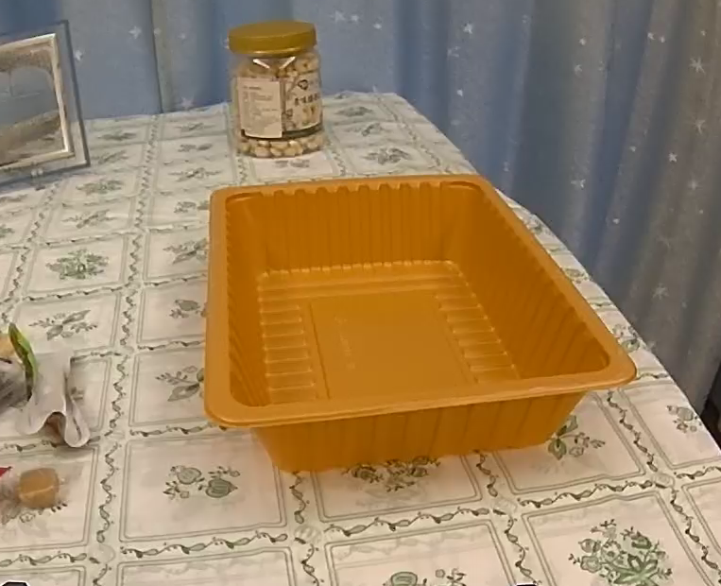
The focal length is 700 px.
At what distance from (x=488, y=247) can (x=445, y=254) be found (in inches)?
2.27

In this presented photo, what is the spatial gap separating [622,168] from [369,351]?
0.950 m

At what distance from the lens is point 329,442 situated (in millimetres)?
345

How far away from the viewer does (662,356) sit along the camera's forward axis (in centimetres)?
146.4

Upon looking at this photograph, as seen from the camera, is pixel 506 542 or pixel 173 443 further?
pixel 173 443

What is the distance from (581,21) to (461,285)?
66.4 centimetres

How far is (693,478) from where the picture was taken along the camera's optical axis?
36.3cm

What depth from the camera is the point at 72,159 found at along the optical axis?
71.7cm

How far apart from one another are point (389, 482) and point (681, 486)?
16.7cm

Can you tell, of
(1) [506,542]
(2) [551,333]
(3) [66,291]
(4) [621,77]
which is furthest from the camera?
(4) [621,77]

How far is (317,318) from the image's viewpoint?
0.492m

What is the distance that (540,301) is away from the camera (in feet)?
1.404

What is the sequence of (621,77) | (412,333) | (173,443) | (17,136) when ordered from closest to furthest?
(173,443) < (412,333) < (17,136) < (621,77)

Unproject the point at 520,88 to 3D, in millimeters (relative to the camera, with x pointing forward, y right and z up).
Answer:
(1119, 265, 341)

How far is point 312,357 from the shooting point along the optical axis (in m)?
0.452

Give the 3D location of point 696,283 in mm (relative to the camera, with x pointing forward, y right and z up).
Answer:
(1357, 697, 45)

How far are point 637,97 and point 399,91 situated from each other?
450 mm

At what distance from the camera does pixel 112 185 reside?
700 millimetres

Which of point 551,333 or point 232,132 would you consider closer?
point 551,333

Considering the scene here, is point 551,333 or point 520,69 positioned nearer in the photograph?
point 551,333

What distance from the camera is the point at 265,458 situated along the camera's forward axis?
1.220 feet

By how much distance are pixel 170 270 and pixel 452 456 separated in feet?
0.928

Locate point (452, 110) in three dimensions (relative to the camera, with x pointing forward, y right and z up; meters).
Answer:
(1.126, 0.152, 0.299)
